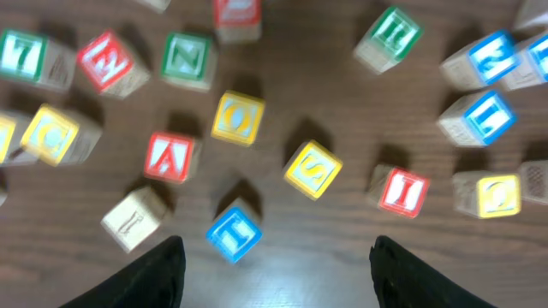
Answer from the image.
finger alignment to the wooden cube at [62, 136]	15 cm left; 0 cm up
the block at [314, 166] side relative to gripper (left/right)	right
jaw tips to the block at [314, 166] forward along the gripper's pointing direction	10 cm
the wooden cube at [62, 136] along-axis offset from the gripper tips	10 cm
